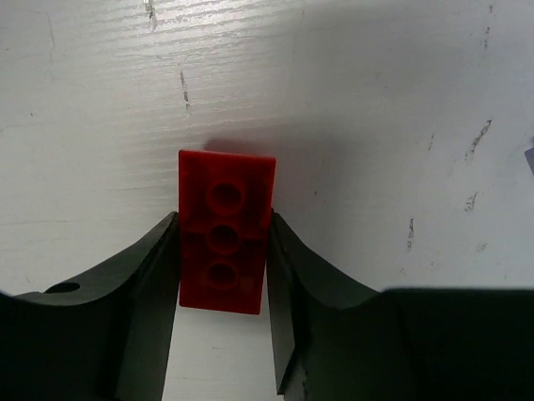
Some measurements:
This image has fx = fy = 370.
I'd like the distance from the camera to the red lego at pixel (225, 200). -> 4.9 in
